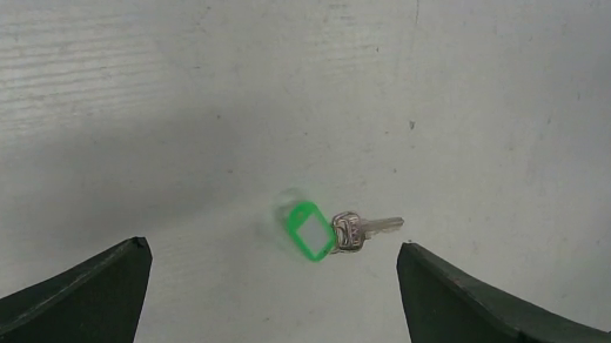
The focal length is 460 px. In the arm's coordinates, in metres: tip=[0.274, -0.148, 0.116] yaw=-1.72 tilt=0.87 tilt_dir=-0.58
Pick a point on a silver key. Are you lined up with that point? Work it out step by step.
Silver key: pixel (370, 226)
Going straight down, the gripper lands at: (193, 208)
Offset right in the image ≈ 0.111 m
Offset up in the image ≈ -0.018 m
Image right, in the arm's axes = (cos(yaw), sin(yaw)) = (cos(-1.72), sin(-1.72)) = (-0.149, -0.989)
Image up, in the arm's axes = (-sin(yaw), cos(yaw)) = (0.989, -0.149)
Move = offset right · image right + offset up · image up = 0.111 · (-0.149, -0.989) + (-0.018) · (0.989, -0.149) = (-0.034, -0.107) m
Target = tip + move = (0.274, -0.148) + (-0.034, -0.107) = (0.240, -0.255) m
Length of the move = √((-0.034)² + (-0.107)²) = 0.112 m
Lined up (within 0.02 m)? 0.112 ≥ 0.02, so no
